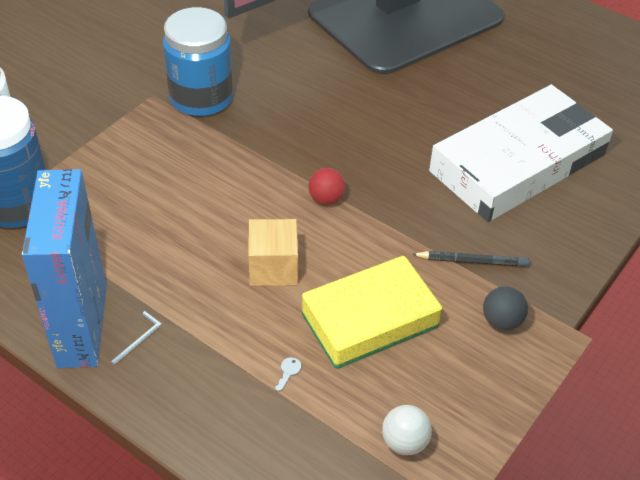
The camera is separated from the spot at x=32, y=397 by 1793 mm.
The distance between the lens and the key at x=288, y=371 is 908 mm.
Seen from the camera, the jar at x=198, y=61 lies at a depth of 1079 mm.
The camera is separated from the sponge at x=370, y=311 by 921 mm.
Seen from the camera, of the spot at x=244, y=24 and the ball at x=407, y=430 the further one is the spot at x=244, y=24.
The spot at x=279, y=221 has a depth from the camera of 974 mm.
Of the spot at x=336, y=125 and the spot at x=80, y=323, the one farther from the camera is the spot at x=336, y=125.
